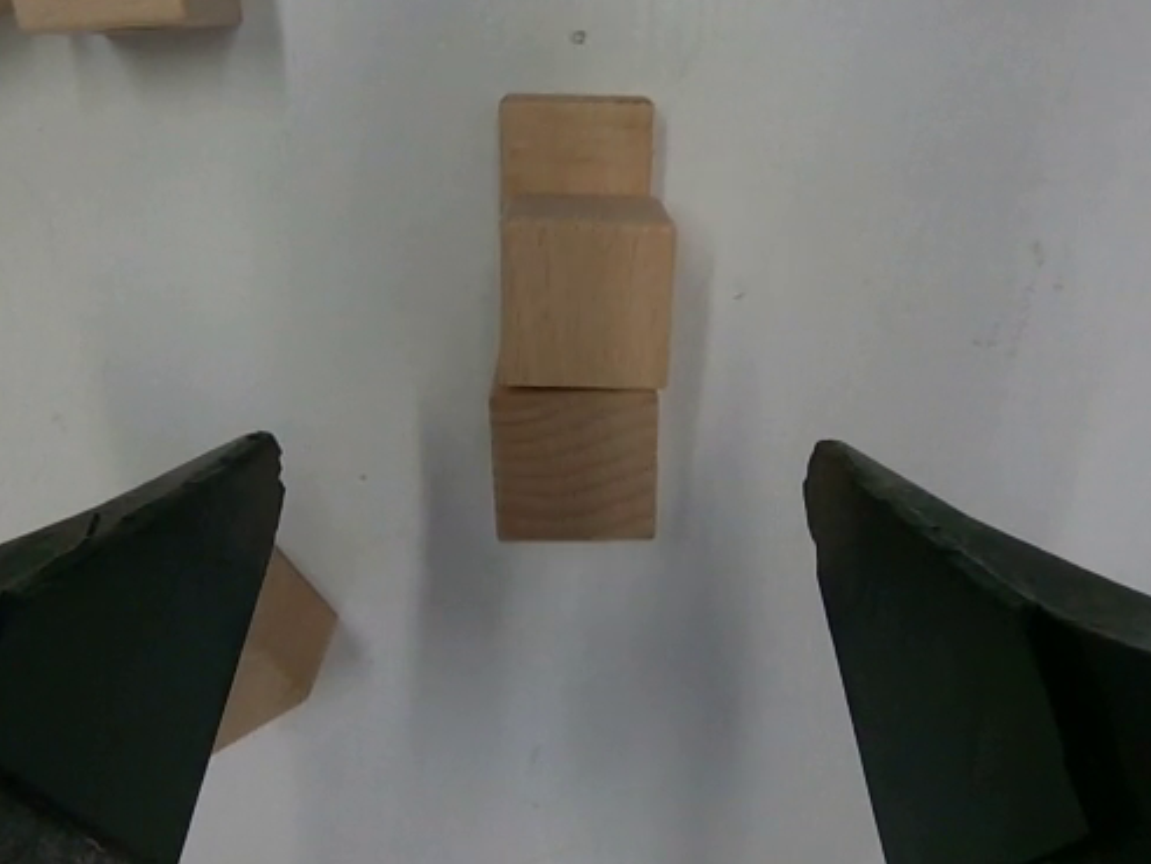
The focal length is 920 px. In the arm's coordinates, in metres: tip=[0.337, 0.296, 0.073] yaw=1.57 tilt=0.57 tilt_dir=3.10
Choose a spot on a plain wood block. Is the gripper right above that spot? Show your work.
Plain wood block: at (571, 453)
Going straight down, the gripper lands at: (541, 420)
Offset right in the picture ≈ 0.005 m
Offset up in the picture ≈ -0.006 m
Picture right, in the arm's axes = (cos(yaw), sin(yaw)) = (cos(1.57), sin(1.57)) = (0.001, 1.000)
Picture up, in the arm's axes = (-sin(yaw), cos(yaw)) = (-1.000, 0.001)
Move = offset right * picture right + offset up * picture up = 0.005 * (0.001, 1.000) + (-0.006) * (-1.000, 0.001) = (0.006, 0.005) m
New position = tip + move = (0.337, 0.296) + (0.006, 0.005) = (0.343, 0.301) m
Length of the move = sqrt(0.006^2 + 0.005^2) = 0.008 m
Lined up (within 0.02 m)? 0.008 < 0.02, so yes
